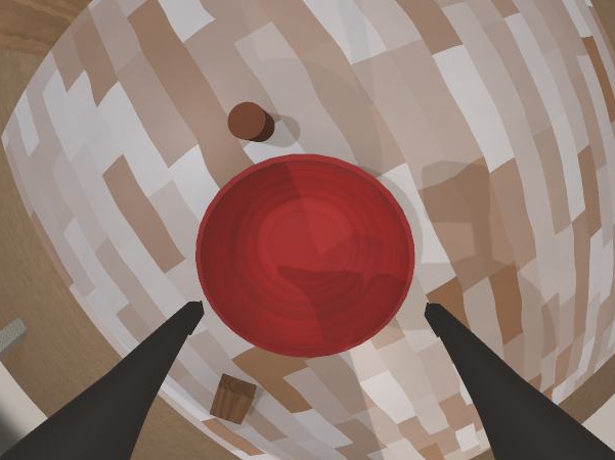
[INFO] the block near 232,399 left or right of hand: left
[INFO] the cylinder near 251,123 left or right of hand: left
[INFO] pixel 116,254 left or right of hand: left
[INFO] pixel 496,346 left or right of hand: right
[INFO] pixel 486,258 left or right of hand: right
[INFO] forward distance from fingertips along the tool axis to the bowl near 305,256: 70 millimetres
